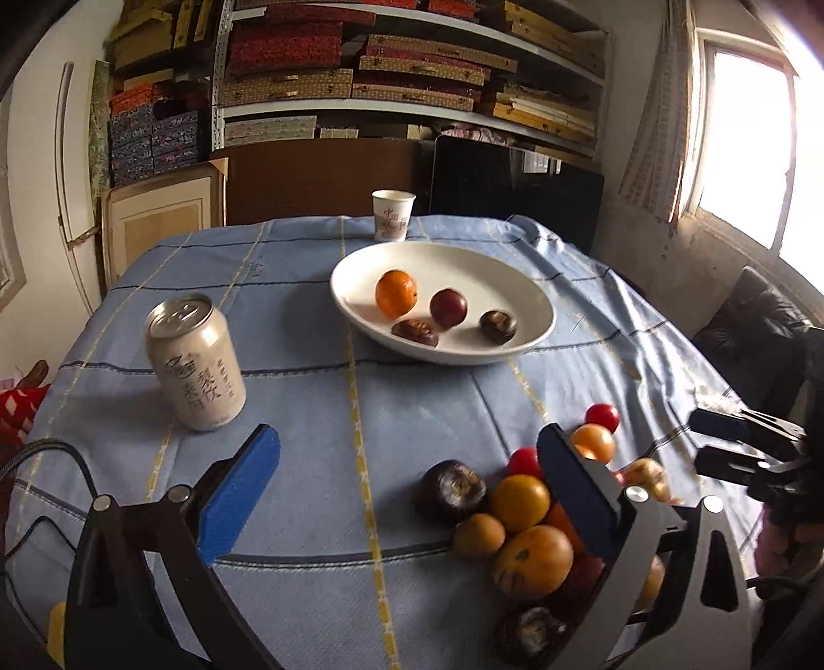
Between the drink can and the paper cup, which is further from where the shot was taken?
The paper cup, it's more distant.

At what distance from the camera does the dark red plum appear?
Close to 30.7 centimeters.

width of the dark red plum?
Roughly 3.9 centimeters.

